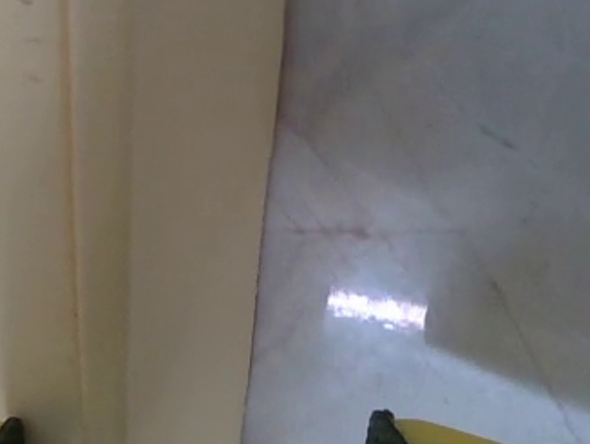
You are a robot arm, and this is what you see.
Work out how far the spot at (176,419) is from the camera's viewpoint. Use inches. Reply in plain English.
The spot at (176,419) sits 4.0 in from the camera.
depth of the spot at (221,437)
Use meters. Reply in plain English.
Along the camera's viewing axis, the spot at (221,437) is 0.122 m out.
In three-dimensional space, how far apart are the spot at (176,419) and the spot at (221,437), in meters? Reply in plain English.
Taking depth into account, the spot at (176,419) and the spot at (221,437) are 0.023 m apart.
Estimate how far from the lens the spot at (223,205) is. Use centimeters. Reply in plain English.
From the lens, the spot at (223,205) is about 9.7 cm away.
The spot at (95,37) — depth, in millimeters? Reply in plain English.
Along the camera's viewing axis, the spot at (95,37) is 65 mm out.
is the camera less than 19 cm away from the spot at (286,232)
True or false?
true
